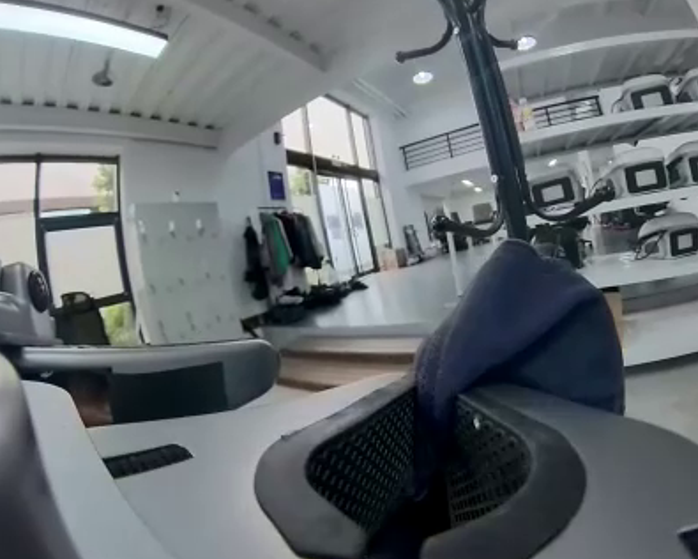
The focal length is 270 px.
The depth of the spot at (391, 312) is 109 inches.
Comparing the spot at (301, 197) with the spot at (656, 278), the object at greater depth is the spot at (301, 197).
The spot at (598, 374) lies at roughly 3 inches from the camera.
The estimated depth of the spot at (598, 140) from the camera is 40 inches.
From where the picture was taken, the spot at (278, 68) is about 83 inches away.
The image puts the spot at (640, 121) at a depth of 25 inches.
